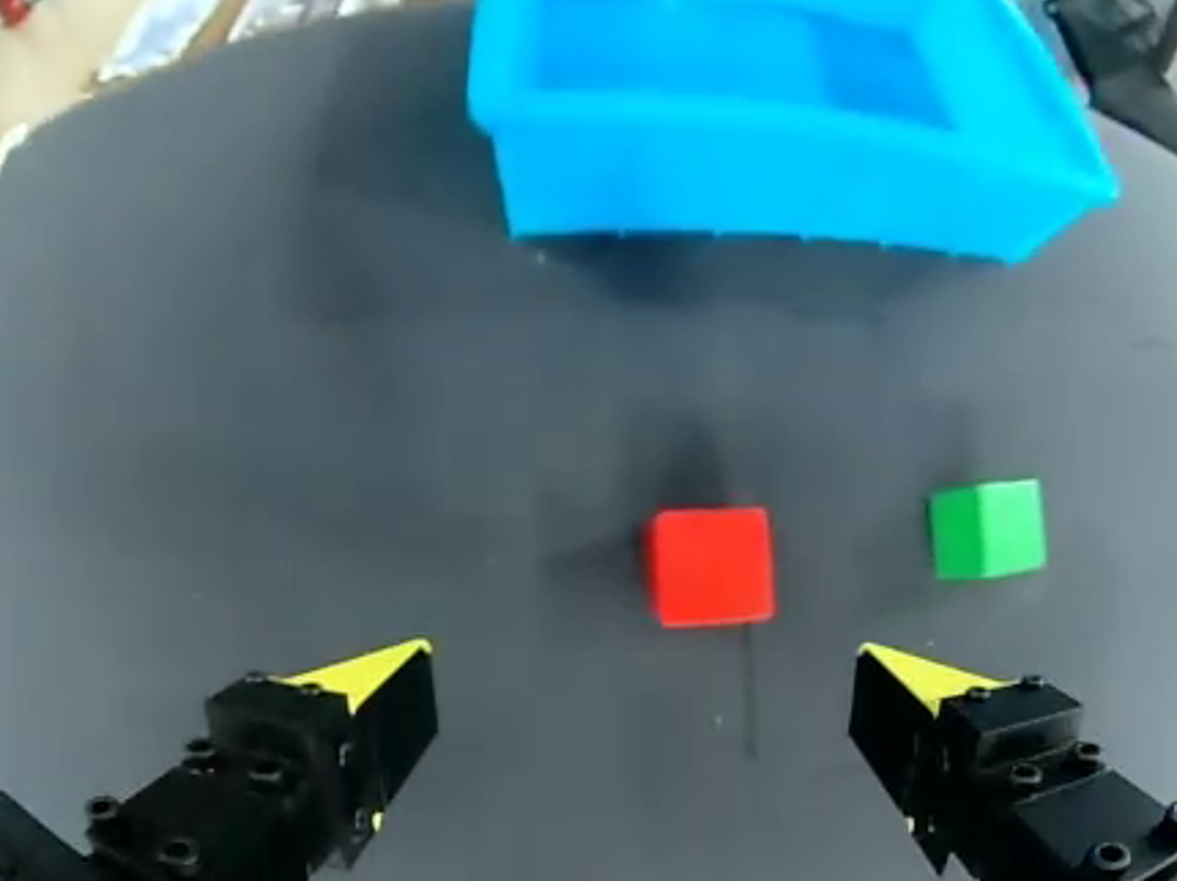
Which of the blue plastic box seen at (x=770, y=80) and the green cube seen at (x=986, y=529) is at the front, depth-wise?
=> The green cube.
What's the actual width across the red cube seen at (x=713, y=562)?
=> 3.3 cm.
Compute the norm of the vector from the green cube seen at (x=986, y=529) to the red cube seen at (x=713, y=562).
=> 9.1 cm.
